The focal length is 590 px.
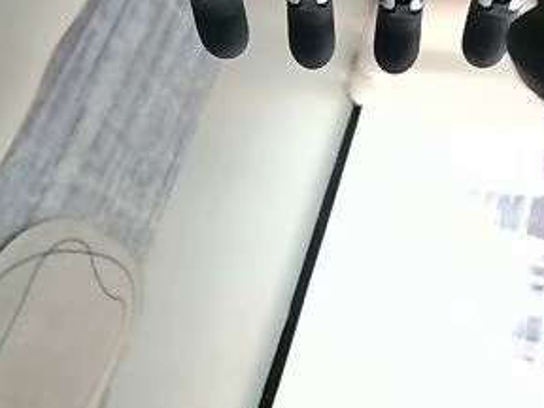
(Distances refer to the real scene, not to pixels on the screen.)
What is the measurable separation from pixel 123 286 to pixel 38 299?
0.218 meters

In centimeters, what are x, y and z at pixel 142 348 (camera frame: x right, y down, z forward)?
(-27.7, 31.5, 134.0)

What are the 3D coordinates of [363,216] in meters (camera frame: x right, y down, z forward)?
(0.361, 0.051, 2.280)

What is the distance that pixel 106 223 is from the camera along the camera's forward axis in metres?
1.143

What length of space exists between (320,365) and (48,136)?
140.4 cm

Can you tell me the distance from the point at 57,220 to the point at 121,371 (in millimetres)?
409

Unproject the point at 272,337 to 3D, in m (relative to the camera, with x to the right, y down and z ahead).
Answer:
(0.008, 0.469, 2.092)

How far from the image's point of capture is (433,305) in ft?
6.741

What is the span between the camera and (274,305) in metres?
2.039

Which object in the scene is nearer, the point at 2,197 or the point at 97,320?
the point at 2,197

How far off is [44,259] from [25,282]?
0.045 metres

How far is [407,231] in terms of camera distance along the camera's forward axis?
2199 millimetres

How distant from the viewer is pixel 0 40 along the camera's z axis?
1.351 feet

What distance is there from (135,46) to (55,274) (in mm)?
432

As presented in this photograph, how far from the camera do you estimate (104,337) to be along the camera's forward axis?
120.8 centimetres

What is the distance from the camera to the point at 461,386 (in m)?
1.920

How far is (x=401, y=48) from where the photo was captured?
0.172 meters

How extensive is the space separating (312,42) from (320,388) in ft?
6.584

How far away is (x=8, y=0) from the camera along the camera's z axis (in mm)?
398
